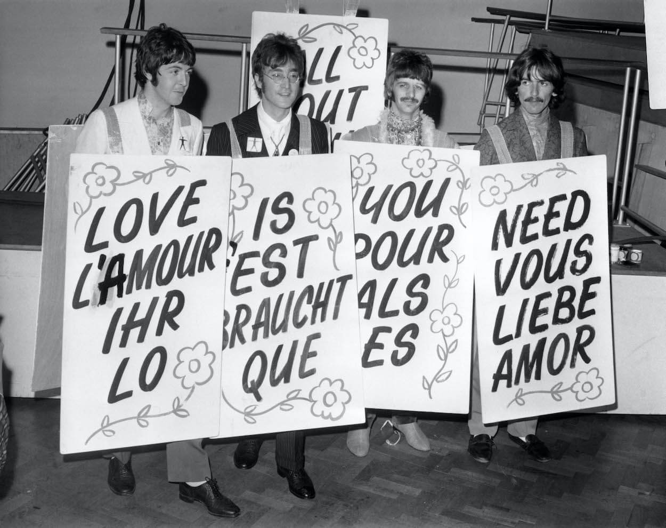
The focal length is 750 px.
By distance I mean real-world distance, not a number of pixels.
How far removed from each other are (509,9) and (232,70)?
2.43 metres

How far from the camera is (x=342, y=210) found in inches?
95.9

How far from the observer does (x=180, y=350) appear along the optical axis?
2.34 m

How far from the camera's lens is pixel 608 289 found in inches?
106

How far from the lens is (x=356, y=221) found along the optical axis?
8.37ft

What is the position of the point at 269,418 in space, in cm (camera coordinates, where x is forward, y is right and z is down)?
(242, -20, 50)

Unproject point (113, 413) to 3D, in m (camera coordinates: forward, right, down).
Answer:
(2.28, -0.67, 0.46)

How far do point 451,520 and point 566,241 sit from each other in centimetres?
104

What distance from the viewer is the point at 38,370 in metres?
2.62

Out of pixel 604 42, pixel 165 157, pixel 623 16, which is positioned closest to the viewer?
pixel 165 157

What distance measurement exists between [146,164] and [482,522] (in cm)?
160

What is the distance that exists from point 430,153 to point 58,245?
4.29 feet

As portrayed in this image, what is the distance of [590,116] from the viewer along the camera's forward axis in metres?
6.28

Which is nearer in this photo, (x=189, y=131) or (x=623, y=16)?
(x=189, y=131)

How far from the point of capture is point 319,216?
2.42 meters

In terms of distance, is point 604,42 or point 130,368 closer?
point 130,368

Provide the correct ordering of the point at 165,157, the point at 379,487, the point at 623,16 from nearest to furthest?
the point at 165,157 → the point at 379,487 → the point at 623,16

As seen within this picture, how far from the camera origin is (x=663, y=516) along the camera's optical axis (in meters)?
2.62

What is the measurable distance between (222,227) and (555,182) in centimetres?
117

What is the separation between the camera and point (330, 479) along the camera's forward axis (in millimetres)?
2758

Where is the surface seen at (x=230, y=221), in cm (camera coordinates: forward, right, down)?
(237, -32, -13)

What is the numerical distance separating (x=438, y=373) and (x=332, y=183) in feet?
2.57

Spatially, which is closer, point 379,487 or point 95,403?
point 95,403
